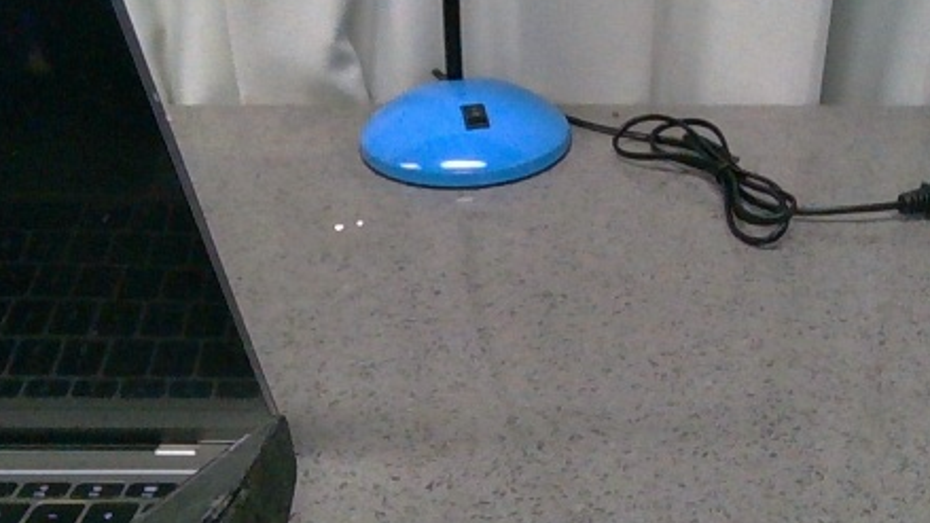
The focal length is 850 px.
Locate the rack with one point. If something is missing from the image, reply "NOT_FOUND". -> NOT_FOUND
